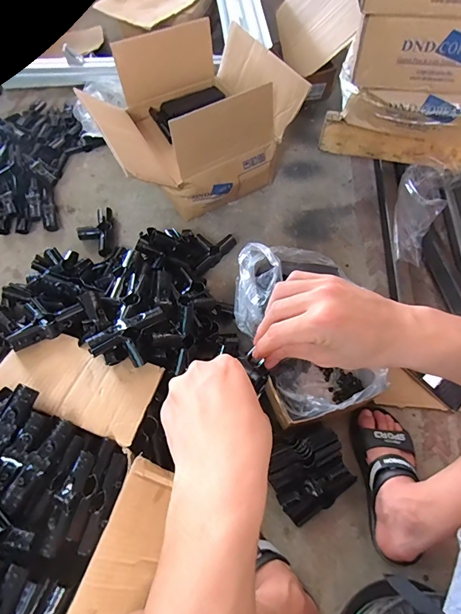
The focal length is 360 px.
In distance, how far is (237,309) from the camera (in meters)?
0.762

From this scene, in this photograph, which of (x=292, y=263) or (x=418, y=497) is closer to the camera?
(x=418, y=497)

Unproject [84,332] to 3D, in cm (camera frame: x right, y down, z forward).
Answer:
(-26.3, 4.5, 64.9)

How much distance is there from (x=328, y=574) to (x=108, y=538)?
366 millimetres

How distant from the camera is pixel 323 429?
64.6 cm

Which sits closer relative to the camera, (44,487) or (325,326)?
(325,326)

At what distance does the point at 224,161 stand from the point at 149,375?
0.544 meters

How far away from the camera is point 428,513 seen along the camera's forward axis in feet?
1.724

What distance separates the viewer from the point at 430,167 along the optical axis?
95.5 centimetres

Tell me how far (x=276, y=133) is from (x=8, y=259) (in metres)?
0.735

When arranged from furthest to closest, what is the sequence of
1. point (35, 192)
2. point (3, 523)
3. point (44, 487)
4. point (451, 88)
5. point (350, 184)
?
point (350, 184)
point (35, 192)
point (451, 88)
point (44, 487)
point (3, 523)

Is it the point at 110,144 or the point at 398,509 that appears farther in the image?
the point at 110,144

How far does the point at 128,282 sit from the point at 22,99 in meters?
0.962

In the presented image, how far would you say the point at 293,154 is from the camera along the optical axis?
109.8 cm

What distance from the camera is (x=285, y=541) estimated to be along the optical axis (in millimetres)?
610

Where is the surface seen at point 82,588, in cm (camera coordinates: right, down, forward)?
(-19.5, 36.9, 47.4)

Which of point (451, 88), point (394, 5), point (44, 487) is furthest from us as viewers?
point (451, 88)

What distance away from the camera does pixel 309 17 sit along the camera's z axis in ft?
3.726

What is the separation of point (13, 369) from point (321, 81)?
4.020 feet

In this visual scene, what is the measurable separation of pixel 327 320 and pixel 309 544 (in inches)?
20.31

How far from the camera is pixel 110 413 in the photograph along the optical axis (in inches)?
22.55

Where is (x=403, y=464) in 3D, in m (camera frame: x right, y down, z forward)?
(0.288, 0.261, 0.601)

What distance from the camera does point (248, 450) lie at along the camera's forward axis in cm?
23.2
